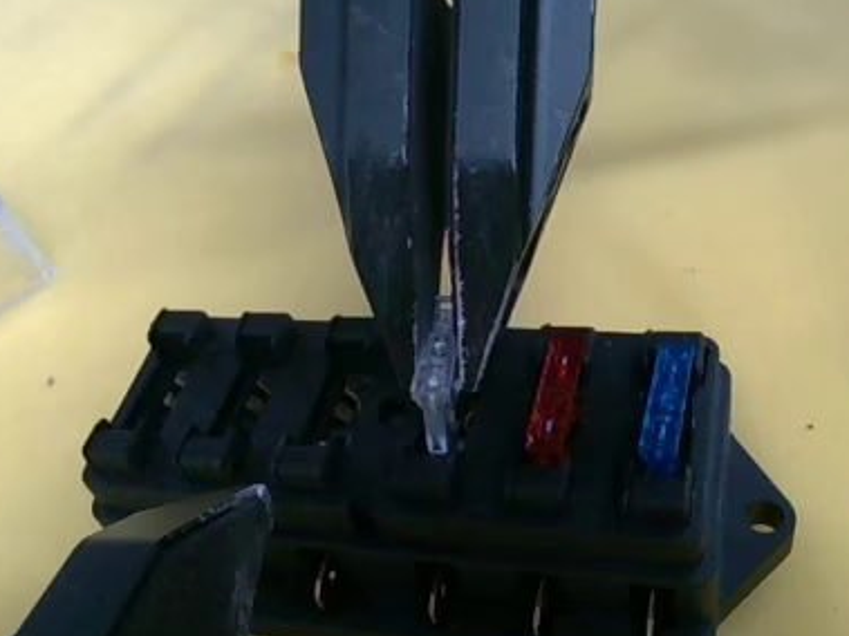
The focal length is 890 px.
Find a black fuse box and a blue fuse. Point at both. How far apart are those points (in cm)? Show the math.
Black fuse box: at (588, 567), depth ~ 12.0 cm
Blue fuse: at (661, 428), depth ~ 11.9 cm
Difference across the image ~ 2.1 cm
Depth difference = 12.0 - 11.9 = 0.1 cm
Distance = sqrt(difference across the image**2 + depth difference**2) = sqrt(2.1**2 + 0.1**2) = 2.1 cm
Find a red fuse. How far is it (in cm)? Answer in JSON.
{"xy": [558, 390], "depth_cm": 12.5}
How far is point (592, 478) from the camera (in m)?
0.121
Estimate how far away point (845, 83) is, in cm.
20.5
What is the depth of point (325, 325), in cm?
14.6
